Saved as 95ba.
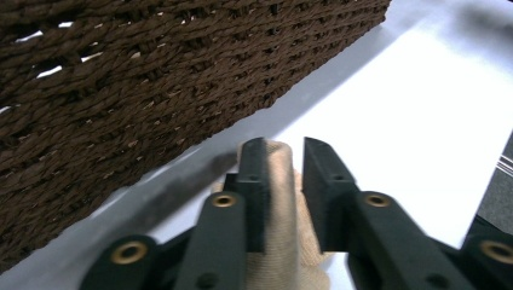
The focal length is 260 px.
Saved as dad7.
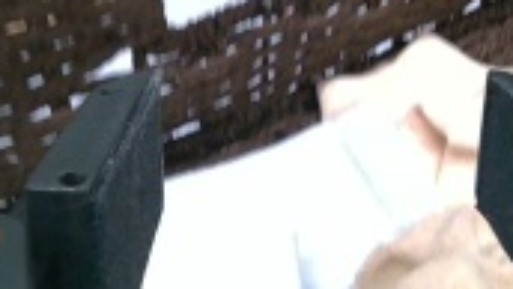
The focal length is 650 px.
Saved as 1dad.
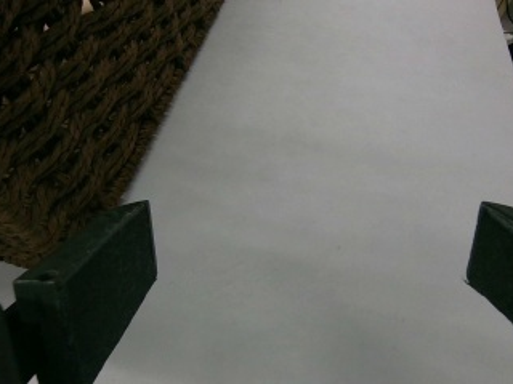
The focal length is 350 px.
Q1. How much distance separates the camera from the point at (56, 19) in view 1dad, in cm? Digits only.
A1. 10.4

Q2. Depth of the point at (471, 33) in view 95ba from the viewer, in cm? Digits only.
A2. 28.4

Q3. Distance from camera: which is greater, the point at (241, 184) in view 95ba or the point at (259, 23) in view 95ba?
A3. point at (259, 23) in view 95ba

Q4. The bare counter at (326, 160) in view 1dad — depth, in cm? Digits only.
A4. 17.0

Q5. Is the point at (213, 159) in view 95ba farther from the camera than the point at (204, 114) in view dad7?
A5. no

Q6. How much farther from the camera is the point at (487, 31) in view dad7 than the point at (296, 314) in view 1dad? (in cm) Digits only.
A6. 17.3

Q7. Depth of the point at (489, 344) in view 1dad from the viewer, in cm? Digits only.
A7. 12.2

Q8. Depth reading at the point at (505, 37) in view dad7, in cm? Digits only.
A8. 29.9

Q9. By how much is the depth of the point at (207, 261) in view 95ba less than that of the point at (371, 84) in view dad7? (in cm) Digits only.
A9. 21.8

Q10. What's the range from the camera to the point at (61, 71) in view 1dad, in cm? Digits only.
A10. 10.9

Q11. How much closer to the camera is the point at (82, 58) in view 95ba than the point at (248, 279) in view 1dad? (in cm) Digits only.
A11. 5.1

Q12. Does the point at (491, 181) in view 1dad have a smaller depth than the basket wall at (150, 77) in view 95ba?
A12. no

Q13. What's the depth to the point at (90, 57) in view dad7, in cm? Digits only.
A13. 21.0

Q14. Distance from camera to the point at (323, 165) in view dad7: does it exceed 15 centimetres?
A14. yes

